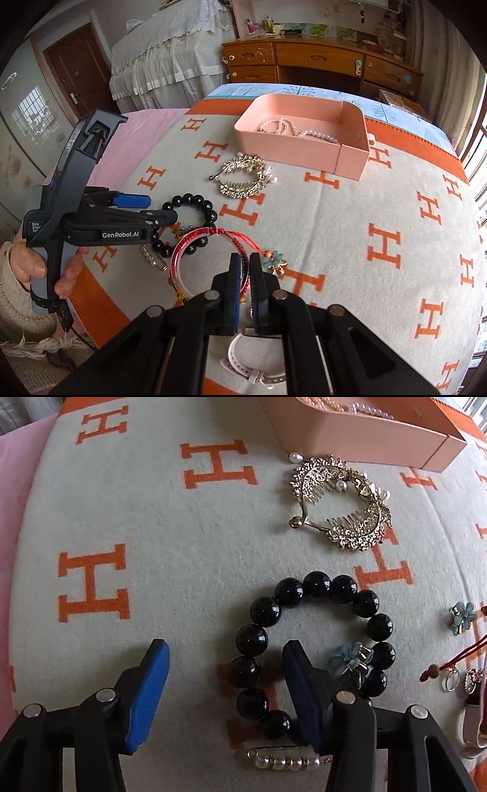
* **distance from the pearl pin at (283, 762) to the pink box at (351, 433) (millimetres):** 197
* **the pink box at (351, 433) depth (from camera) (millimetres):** 138
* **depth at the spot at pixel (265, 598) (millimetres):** 124
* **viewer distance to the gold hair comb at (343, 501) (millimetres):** 155
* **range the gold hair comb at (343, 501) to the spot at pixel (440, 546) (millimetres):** 90
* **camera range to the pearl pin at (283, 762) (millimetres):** 110
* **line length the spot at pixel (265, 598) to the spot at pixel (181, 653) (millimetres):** 49
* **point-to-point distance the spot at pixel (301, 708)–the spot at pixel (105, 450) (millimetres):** 204
